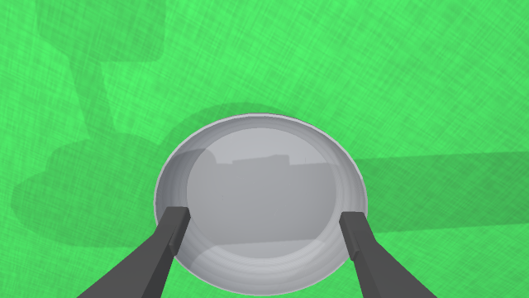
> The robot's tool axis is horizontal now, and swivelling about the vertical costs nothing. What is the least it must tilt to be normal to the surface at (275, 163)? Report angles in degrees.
90 degrees
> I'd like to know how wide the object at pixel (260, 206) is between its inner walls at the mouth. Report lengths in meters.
0.142 metres
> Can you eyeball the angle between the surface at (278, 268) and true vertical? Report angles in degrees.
42 degrees
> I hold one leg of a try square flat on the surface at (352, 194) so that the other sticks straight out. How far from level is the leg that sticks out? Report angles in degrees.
32 degrees
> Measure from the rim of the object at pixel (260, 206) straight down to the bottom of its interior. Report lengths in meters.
0.023 metres
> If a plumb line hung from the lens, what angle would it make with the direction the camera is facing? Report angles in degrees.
19 degrees
